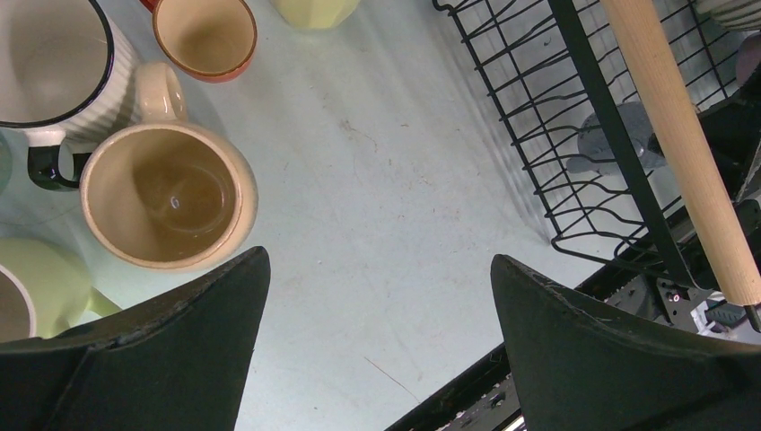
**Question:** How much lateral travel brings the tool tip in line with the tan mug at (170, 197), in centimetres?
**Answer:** left 16.3 centimetres

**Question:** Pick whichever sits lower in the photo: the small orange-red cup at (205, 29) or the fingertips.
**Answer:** the fingertips

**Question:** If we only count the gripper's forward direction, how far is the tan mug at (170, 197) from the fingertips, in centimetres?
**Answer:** 12.1 centimetres

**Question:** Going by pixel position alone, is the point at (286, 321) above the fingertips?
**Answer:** no

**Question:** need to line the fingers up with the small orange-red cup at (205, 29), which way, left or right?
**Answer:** left

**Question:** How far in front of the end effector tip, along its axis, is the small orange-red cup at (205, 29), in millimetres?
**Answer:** 216 millimetres

